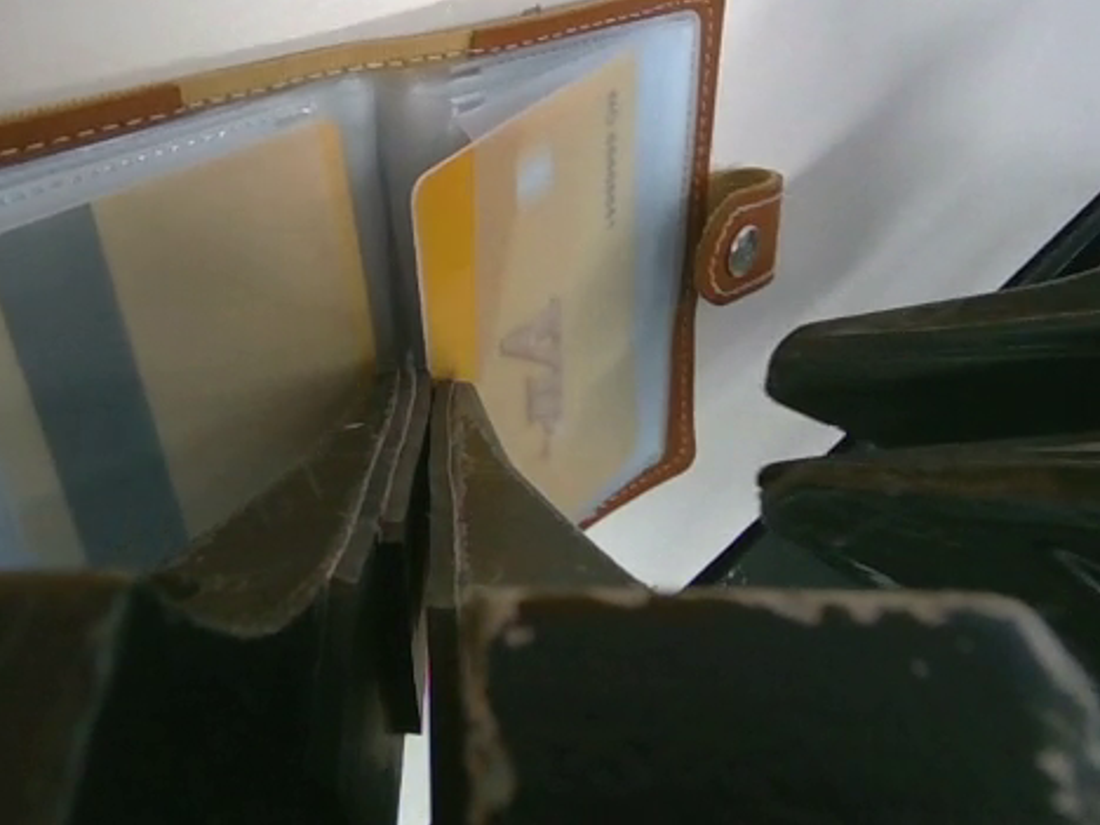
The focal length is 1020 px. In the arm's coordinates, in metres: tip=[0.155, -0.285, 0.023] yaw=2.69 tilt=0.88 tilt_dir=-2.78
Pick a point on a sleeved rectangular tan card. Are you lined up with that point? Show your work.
Sleeved rectangular tan card: pixel (66, 247)
Spot straight below the gripper: (372, 363)
Gap right in the image ≈ -0.046 m
Gap up in the image ≈ 0.029 m
Image right, in the arm's axes = (cos(yaw), sin(yaw)) = (cos(2.69), sin(2.69)) = (-0.900, 0.436)
Image up, in the arm's axes = (-sin(yaw), cos(yaw)) = (-0.436, -0.900)
Move = gap right × image right + gap up × image up = -0.046 × (-0.900, 0.436) + 0.029 × (-0.436, -0.900) = (0.029, -0.046) m
New position = tip + move = (0.155, -0.285) + (0.029, -0.046) = (0.184, -0.331) m
Distance to move = √(0.029² + (-0.046)²) = 0.054 m
Lined up (within 0.02 m)? 0.054 ≥ 0.02, so no
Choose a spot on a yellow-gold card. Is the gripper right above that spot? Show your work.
Yellow-gold card: pixel (530, 198)
Spot straight below the gripper: (372, 363)
Gap right in the image ≈ 0.023 m
Gap up in the image ≈ 0.026 m
Image right, in the arm's axes = (cos(yaw), sin(yaw)) = (cos(2.69), sin(2.69)) = (-0.900, 0.436)
Image up, in the arm's axes = (-sin(yaw), cos(yaw)) = (-0.436, -0.900)
Move = gap right × image right + gap up × image up = 0.023 × (-0.900, 0.436) + 0.026 × (-0.436, -0.900) = (-0.032, -0.013) m
New position = tip + move = (0.155, -0.285) + (-0.032, -0.013) = (0.123, -0.298) m
Distance to move = √((-0.032)² + (-0.013)²) = 0.035 m
Lined up (within 0.02 m)? 0.035 ≥ 0.02, so no
